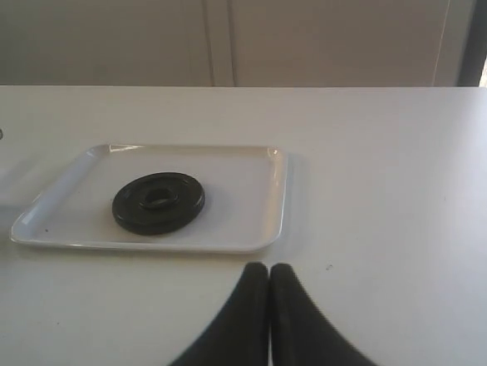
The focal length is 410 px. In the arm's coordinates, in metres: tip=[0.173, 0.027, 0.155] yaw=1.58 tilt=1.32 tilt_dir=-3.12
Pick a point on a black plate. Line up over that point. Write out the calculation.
Black plate: pixel (159, 202)
Going straight down, the gripper lands: below the image
Error right in the image ≈ -0.119 m
Error up in the image ≈ 0.261 m
Image right, in the arm's axes = (cos(yaw), sin(yaw)) = (cos(1.58), sin(1.58)) = (-0.009, 1.000)
Image up, in the arm's axes = (-sin(yaw), cos(yaw)) = (-1.000, -0.009)
Move = error right × image right + error up × image up = -0.119 × (-0.009, 1.000) + 0.261 × (-1.000, -0.009) = (-0.260, -0.121) m
New position = tip + move = (0.173, 0.027) + (-0.260, -0.121) = (-0.087, -0.094) m
Distance to move = √((-0.260)² + (-0.121)²) = 0.287 m
Lined up already (within 0.02 m)? 0.287 ≥ 0.02, so no
